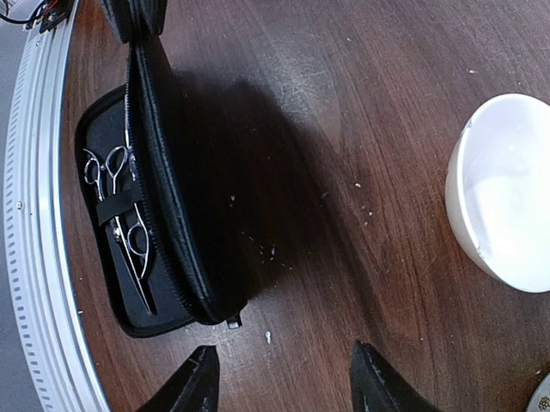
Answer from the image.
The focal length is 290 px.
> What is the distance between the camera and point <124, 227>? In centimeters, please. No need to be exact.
Somewhere near 21cm.
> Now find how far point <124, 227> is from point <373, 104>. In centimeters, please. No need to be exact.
Approximately 22cm.
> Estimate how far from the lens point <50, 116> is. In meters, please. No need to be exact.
Maybe 0.27m.
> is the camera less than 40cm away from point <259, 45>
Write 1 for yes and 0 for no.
1
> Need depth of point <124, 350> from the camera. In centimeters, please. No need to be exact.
The depth is 21cm.
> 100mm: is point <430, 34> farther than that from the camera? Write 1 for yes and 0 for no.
1
